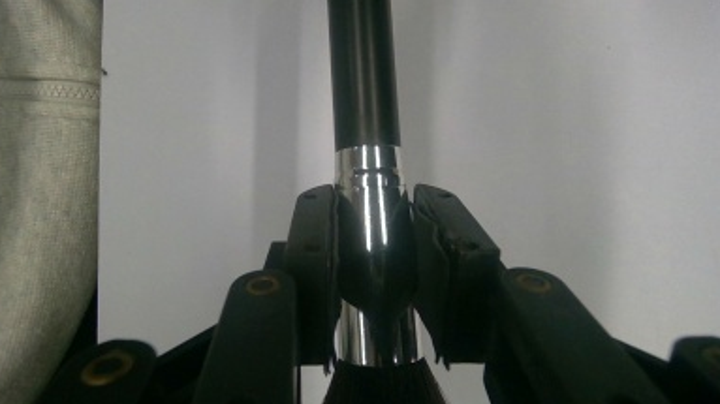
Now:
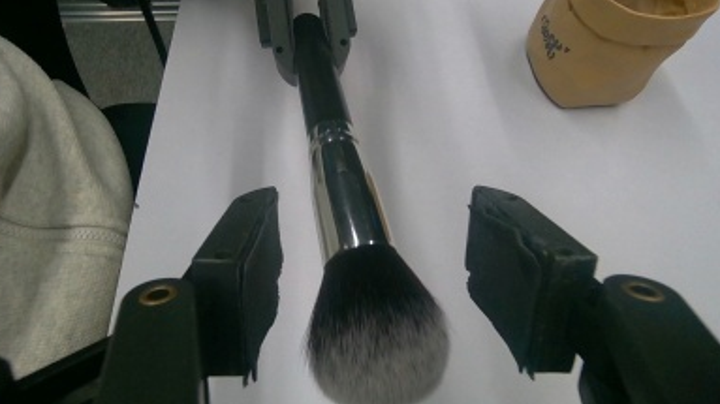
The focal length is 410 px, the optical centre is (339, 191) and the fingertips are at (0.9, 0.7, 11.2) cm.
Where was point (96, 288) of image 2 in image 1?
[85, 158]
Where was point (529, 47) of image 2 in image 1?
out of view
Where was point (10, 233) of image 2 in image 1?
out of view
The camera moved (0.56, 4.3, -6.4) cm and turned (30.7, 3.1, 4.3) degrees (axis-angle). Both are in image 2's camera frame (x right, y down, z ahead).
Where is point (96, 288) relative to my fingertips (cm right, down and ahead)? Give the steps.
Match in image 1: (85, 158)
Lens distortion: small
Corrected for the turn = (85, 158) rotated by (-30.7, -3.1, -4.3) degrees = (25, 420)
Parallax in y = 420 − 288 = 132 px
Pixels from centre = 420 − 191 = 229 px
Depth = (focal length × move down − pixels from centre × move ahead) ÷ parallax = (410 × 4.3 − 229 × (-6.4)) ÷ 132 = (1763 − (-1465.6)) ÷ 132 = 3228.6 ÷ 132 = 24.5 cm
Right of the camera = (x − centre x) × depth ÷ focal length = (96 − 339) × 24.5 ÷ 410 = -14.5 cm
Down from the camera = (y − centre y) × depth ÷ focal length = (288 − 191) × 24.5 ÷ 410 = 5.8 cm
Offset = (right, down, depth) − fingertips = (-14.5, 5.8, 24.5) − (0.9, 0.7, 11.2) = (-15.4, 5.1, 13.3) cm
Between the fingers? no
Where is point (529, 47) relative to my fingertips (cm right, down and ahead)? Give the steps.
Match in image 1: out of view, so can't triangulate
Estimated depth ≈ 28.5 cm
Right of the camera = (x − centre x) × depth ÷ focal length = (529 − 339) × 28.5 ÷ 410 = 13.2 cm
Down from the camera = (y − centre y) × depth ÷ focal length = (47 − 191) × 28.5 ÷ 410 = -10.0 cm
Offset = (right, down, depth) − fingertips = (13.2, -10.0, 28.5) − (0.9, 0.7, 11.2) = (12.3, -10.7, 17.3) cm
Between the fingers? no
